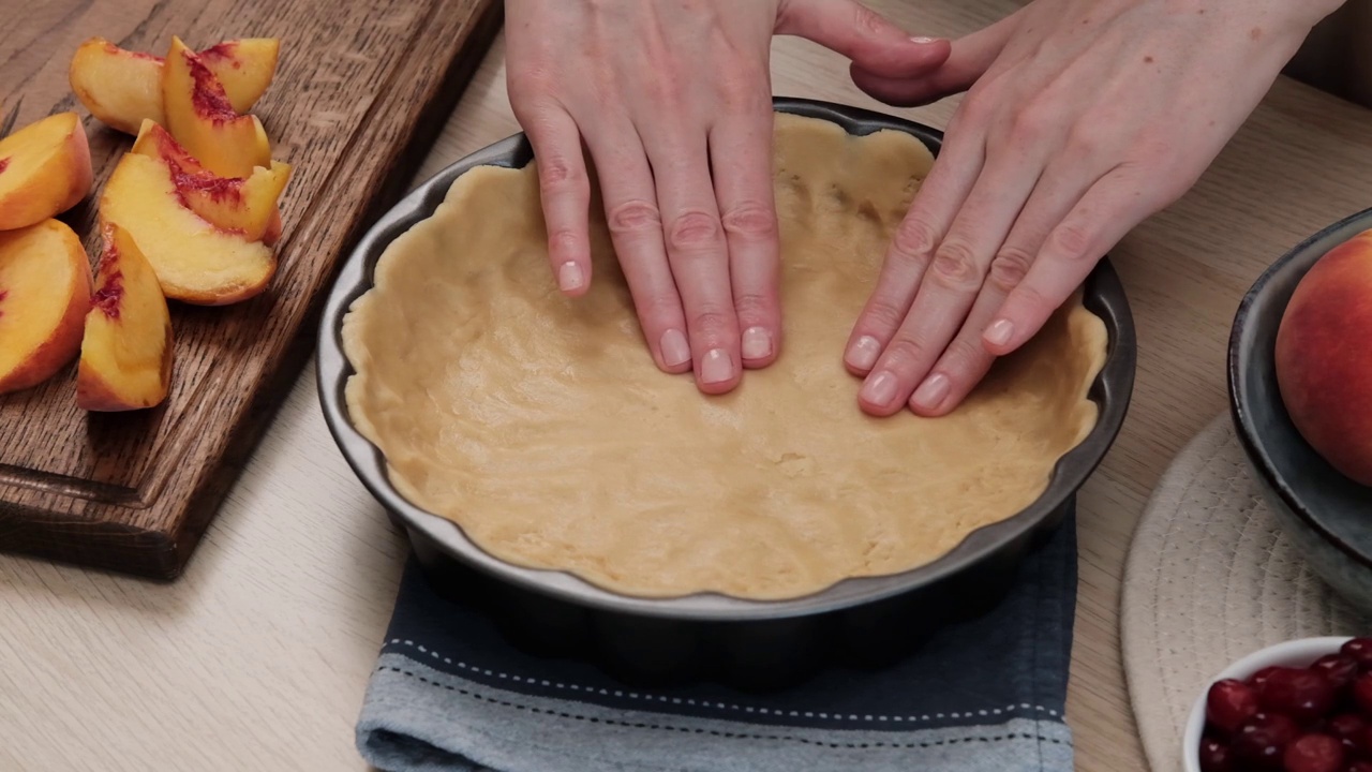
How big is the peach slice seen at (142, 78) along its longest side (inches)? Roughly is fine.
approximately 3 inches
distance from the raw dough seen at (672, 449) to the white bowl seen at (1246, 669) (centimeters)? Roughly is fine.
approximately 20 centimeters
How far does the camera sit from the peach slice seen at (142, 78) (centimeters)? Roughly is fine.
approximately 74 centimeters
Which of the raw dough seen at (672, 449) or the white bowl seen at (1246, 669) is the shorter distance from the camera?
the white bowl
